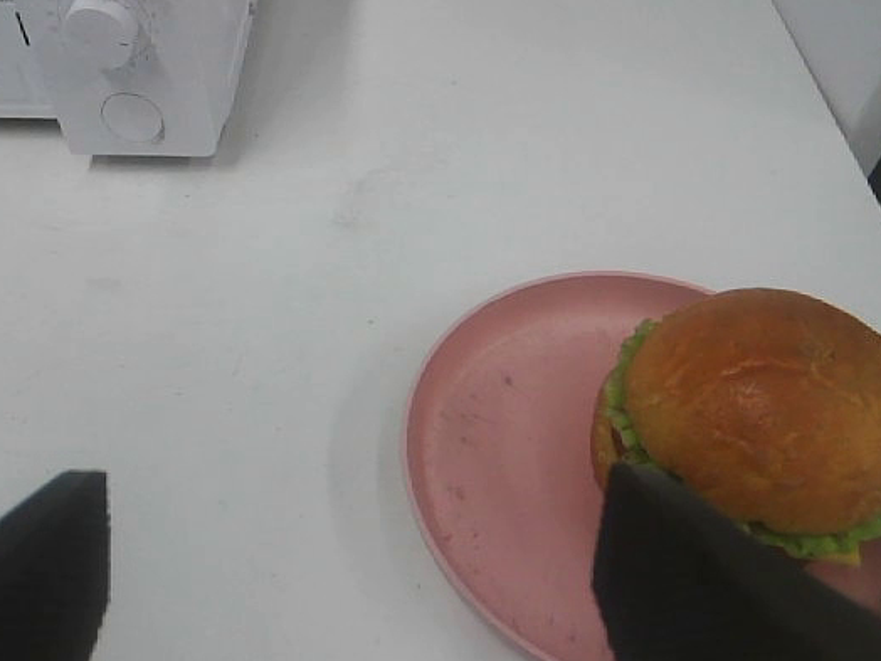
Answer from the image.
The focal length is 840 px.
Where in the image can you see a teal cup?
There isn't a teal cup in this view.
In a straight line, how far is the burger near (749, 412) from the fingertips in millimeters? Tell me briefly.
From the end effector fingertips to the burger near (749, 412) it is 227 millimetres.
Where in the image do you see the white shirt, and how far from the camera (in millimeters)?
The camera can't see the white shirt from here.
